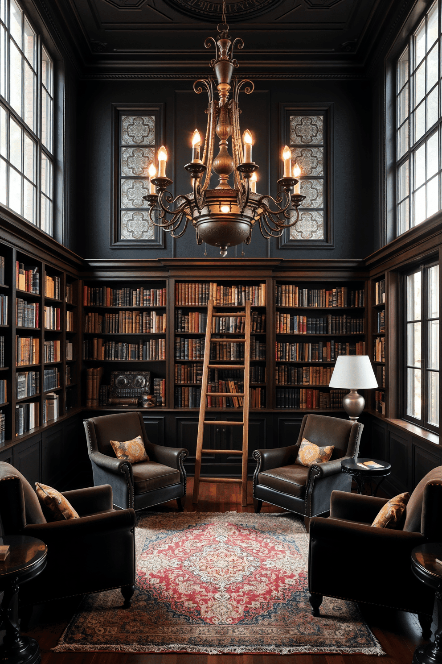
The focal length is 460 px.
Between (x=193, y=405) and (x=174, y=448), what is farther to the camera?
(x=193, y=405)

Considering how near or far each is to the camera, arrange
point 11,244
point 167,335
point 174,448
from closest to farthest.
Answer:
point 11,244
point 174,448
point 167,335

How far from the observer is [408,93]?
4.66m

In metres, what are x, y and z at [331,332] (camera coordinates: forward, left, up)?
(5.50, -1.33, 0.00)

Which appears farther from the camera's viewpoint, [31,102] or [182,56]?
[182,56]

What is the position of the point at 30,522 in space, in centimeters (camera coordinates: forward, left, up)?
(248, 103, -103)

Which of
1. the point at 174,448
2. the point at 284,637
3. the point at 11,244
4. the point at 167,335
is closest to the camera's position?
the point at 284,637

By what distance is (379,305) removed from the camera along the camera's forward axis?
5.06 metres

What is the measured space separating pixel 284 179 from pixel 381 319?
9.97ft

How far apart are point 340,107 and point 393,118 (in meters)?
0.80

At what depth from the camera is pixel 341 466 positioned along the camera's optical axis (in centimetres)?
370

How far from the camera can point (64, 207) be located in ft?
17.1

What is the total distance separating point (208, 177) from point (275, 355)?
9.64 ft

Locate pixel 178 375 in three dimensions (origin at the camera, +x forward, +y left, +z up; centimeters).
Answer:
(538, 51, -51)

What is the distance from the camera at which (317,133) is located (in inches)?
222

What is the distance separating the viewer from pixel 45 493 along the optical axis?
2.62m

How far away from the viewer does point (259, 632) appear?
246cm

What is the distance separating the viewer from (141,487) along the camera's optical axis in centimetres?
384

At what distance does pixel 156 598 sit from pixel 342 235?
4367 millimetres

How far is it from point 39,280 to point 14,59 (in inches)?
77.9

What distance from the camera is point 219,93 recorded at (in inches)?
106

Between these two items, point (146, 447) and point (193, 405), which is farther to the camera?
point (193, 405)

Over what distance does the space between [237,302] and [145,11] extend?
3196mm
